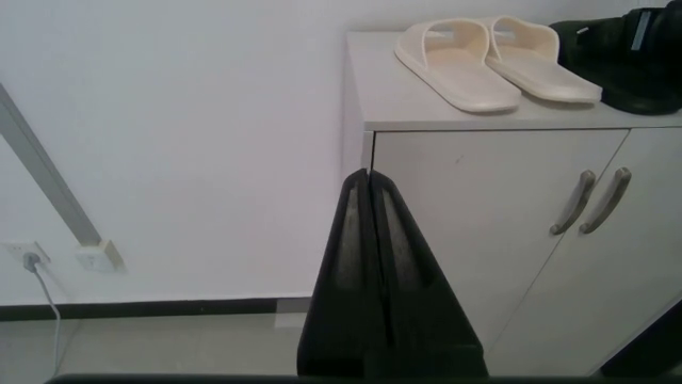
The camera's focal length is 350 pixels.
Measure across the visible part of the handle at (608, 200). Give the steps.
Real span ≈ 8.2 cm
Edges: (587, 233), (628, 170)
Span in the image = √((628 - 587)² + (233 - 170)²) = 75 px
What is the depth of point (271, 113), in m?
0.564
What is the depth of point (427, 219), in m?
0.359
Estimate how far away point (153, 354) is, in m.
0.819
